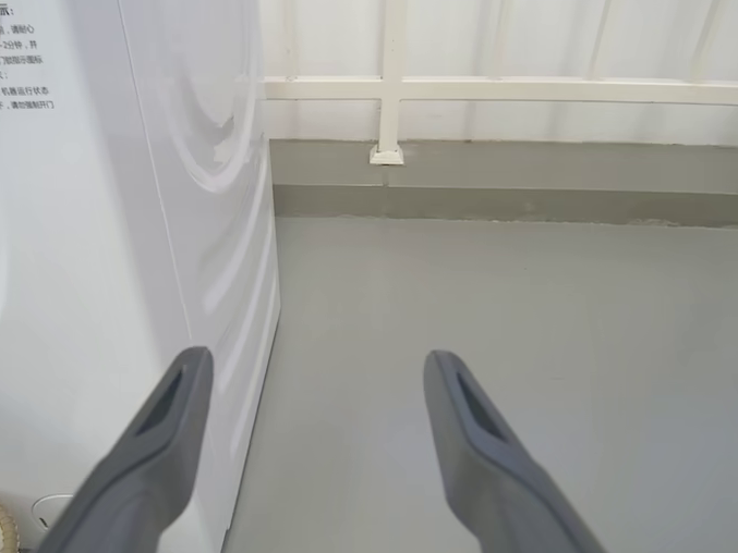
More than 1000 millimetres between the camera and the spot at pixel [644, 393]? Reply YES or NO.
NO
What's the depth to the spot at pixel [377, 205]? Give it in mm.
approx. 1100 millimetres
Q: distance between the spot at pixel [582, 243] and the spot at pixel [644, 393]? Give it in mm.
approx. 383 millimetres
